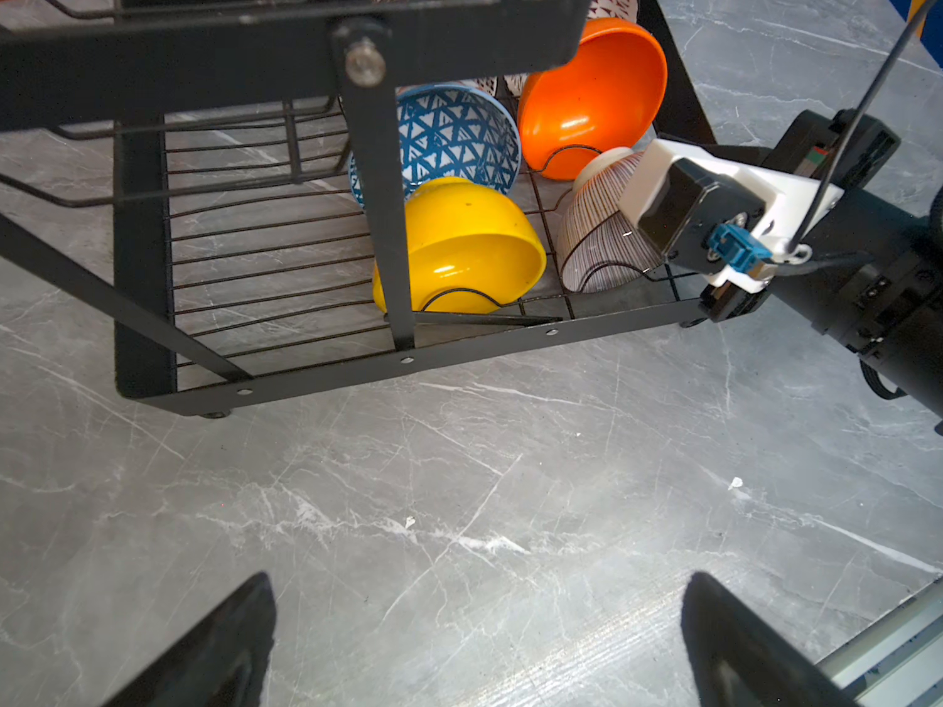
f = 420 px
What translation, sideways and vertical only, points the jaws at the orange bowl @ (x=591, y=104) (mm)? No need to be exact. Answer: right 85 / up 105
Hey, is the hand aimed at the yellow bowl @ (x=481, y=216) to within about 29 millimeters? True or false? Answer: False
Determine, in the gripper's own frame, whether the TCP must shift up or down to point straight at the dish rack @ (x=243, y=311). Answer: down
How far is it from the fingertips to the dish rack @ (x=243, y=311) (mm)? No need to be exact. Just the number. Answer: 294
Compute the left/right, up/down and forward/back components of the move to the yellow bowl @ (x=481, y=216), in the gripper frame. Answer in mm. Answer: left 2 / up 49 / forward 171
